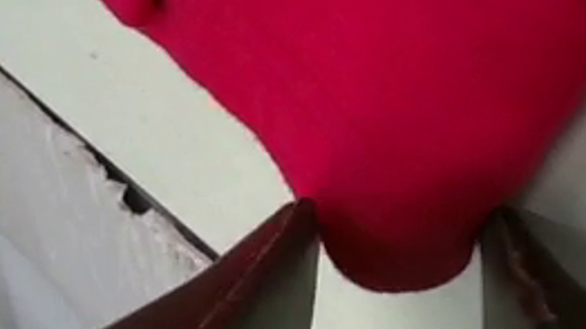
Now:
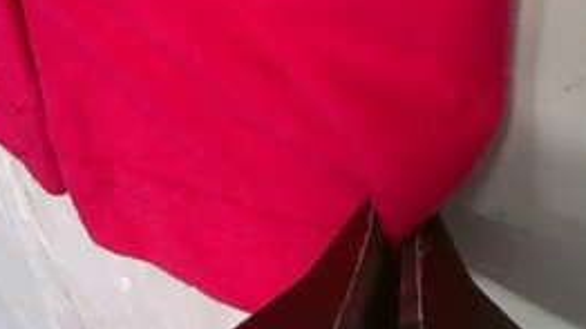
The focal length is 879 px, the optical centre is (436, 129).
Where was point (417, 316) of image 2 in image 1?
on the gripper
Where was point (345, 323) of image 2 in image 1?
on the gripper
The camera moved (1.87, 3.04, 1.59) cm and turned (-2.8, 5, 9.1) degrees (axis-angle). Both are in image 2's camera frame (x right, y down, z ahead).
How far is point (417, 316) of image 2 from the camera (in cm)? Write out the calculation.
Match in image 1: it moves with the camera, so can't triangulate
Depth by eye ≈ 9.5 cm
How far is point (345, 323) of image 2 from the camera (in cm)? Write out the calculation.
Match in image 1: it moves with the camera, so can't triangulate
Depth by eye ≈ 9.2 cm
